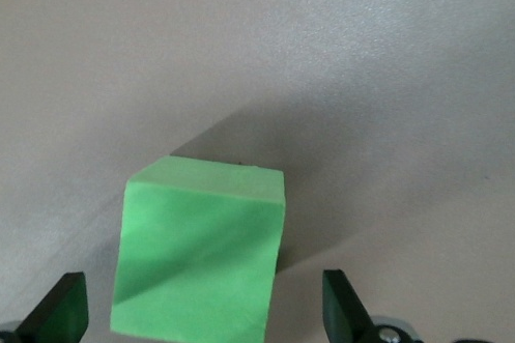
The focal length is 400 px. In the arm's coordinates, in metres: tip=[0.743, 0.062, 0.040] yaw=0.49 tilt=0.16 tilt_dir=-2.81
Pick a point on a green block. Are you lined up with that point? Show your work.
Green block: pixel (198, 254)
Going straight down, the gripper lands at: (206, 276)
Error right in the picture ≈ 0.000 m
Error up in the picture ≈ 0.016 m
Picture right, in the arm's axes = (cos(yaw), sin(yaw)) = (cos(0.49), sin(0.49)) = (0.882, 0.471)
Picture up, in the arm's axes = (-sin(yaw), cos(yaw)) = (-0.471, 0.882)
Move = error right × picture right + error up × picture up = 0.000 × (0.882, 0.471) + 0.016 × (-0.471, 0.882) = (-0.008, 0.014) m
New position = tip + move = (0.743, 0.062) + (-0.008, 0.014) = (0.735, 0.076) m
Length of the move = √((-0.008)² + 0.014²) = 0.016 m
Lined up (within 0.02 m)? 0.016 < 0.02, so yes
